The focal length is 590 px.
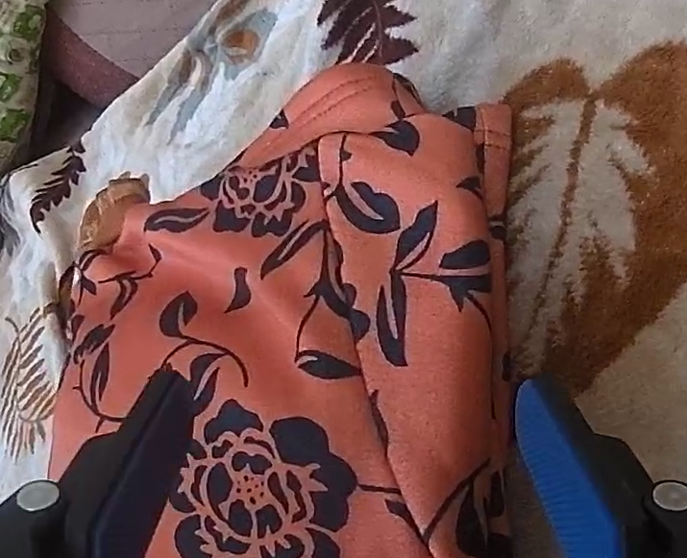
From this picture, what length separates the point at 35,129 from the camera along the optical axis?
22.81 inches

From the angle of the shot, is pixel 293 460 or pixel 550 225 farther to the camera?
pixel 550 225

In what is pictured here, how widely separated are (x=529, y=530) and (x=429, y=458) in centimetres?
4.8

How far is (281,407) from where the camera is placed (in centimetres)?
17.0

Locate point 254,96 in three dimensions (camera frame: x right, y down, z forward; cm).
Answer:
(-5.5, -11.1, 34.7)

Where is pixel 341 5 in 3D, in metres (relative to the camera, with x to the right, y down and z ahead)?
(-0.001, -0.146, 0.292)

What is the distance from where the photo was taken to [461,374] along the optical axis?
0.145 m

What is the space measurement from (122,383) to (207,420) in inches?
2.14

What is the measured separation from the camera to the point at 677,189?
159 mm

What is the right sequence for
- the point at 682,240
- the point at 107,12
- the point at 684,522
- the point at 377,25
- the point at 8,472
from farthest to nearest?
the point at 107,12
the point at 8,472
the point at 377,25
the point at 682,240
the point at 684,522

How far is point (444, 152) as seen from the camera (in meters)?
0.175

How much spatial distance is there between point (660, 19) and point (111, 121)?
452 mm

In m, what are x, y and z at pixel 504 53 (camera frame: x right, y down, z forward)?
(0.066, -0.091, 0.222)

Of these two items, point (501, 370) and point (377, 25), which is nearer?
point (501, 370)

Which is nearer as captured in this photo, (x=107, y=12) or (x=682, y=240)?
(x=682, y=240)

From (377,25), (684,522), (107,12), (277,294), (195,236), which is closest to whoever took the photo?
(684,522)

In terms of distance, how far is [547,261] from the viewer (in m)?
0.187

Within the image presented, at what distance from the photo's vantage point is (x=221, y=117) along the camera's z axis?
36.7 centimetres

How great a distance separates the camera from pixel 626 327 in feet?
0.522

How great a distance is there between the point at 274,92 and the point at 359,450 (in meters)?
0.248

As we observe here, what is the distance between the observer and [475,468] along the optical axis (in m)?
0.136

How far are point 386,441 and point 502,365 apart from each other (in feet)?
0.141

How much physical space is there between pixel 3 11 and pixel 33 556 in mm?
533
